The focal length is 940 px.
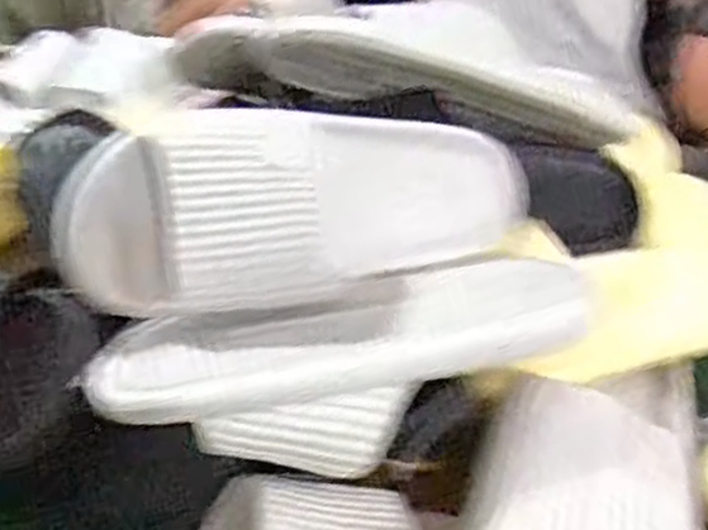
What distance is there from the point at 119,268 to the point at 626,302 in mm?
343

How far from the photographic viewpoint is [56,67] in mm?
947

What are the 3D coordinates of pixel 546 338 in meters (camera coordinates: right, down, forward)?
(0.105, 0.041, 0.525)

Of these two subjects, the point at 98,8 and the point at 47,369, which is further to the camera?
the point at 98,8

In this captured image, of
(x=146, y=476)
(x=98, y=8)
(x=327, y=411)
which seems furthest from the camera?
(x=98, y=8)

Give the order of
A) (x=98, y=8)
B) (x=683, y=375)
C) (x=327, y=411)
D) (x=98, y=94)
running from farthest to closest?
(x=98, y=8)
(x=98, y=94)
(x=683, y=375)
(x=327, y=411)

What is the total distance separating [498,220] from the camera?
0.575 metres

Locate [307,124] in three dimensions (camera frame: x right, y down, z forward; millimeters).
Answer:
(-25, -75, 500)

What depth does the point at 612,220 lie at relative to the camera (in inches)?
26.60

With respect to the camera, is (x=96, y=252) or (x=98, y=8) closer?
(x=96, y=252)

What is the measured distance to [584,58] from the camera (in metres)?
2.353

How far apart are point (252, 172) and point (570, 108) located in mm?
256

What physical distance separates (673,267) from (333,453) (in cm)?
30.8

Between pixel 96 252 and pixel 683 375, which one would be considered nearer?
pixel 96 252

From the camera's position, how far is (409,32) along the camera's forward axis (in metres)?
0.601

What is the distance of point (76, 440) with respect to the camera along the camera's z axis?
20.15 inches

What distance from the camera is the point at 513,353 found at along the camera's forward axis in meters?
0.520

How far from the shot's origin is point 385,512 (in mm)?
493

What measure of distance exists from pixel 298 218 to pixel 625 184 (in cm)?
28.4

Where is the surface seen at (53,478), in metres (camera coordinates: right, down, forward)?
(-0.168, 0.120, 0.510)

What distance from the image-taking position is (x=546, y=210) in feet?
2.223

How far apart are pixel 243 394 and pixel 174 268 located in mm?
72

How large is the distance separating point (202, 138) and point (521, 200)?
20.9cm
